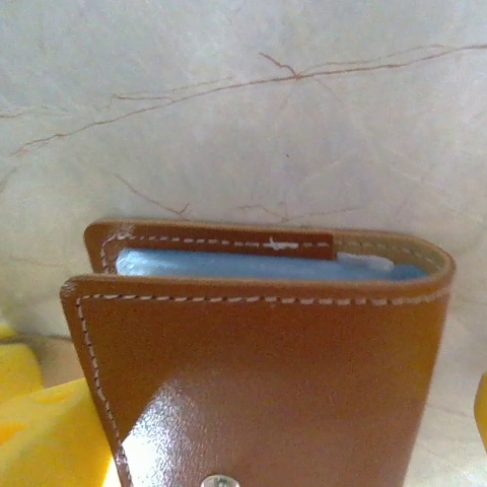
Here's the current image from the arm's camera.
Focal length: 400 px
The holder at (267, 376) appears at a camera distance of eight centimetres.
